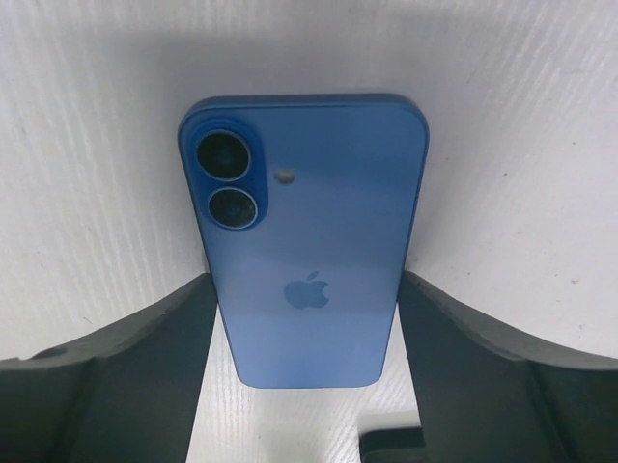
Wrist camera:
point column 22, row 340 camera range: 175 mm
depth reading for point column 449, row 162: 116 mm
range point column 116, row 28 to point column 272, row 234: 71 mm
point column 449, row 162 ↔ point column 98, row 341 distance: 106 mm
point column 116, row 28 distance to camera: 92 mm
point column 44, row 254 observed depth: 140 mm
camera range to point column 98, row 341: 82 mm
